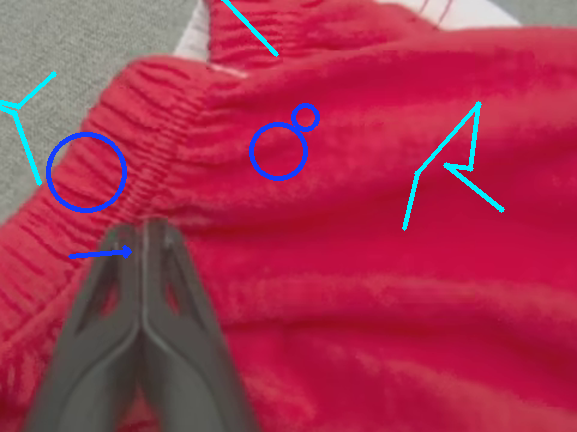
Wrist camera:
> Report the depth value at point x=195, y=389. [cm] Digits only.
7.0
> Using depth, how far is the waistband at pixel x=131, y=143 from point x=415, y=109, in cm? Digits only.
5.7
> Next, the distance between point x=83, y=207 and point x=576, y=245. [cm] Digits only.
9.1
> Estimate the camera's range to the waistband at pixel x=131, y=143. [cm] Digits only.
12.2
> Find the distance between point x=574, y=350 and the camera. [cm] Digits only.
10.9
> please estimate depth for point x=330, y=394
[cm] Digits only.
10.6
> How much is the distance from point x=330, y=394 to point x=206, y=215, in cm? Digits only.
3.9
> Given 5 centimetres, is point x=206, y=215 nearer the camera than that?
No.
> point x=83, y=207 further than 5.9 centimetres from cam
Yes.
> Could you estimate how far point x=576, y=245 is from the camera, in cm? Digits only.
12.0
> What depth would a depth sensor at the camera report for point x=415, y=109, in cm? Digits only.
12.5
